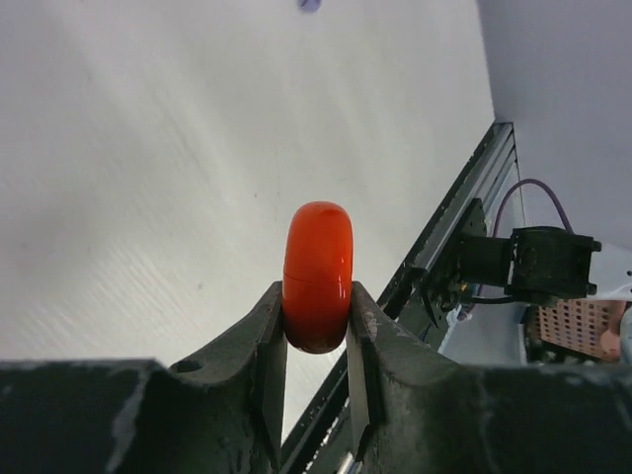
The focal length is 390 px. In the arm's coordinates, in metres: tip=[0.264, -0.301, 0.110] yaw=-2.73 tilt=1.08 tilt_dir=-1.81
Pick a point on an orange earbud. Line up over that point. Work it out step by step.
Orange earbud: pixel (319, 251)
Spot straight below the gripper: (176, 258)
Offset right in the picture ≈ -0.028 m (as if seen from straight overhead; perspective puts the point's pixel right of the landing spot)
Offset up in the picture ≈ 0.019 m
Picture right, in the arm's axes = (cos(yaw), sin(yaw)) = (cos(-2.73), sin(-2.73)) = (-0.916, -0.400)
Picture up, in the arm's axes = (-sin(yaw), cos(yaw)) = (0.400, -0.916)
Move = offset right · picture right + offset up · picture up = -0.028 · (-0.916, -0.400) + 0.019 · (0.400, -0.916) = (0.033, -0.006) m
New position = tip + move = (0.264, -0.301) + (0.033, -0.006) = (0.297, -0.307) m
Length of the move = √(0.033² + (-0.006)²) = 0.034 m
Lined up before moving (within 0.02 m)? 0.034 ≥ 0.02, so no
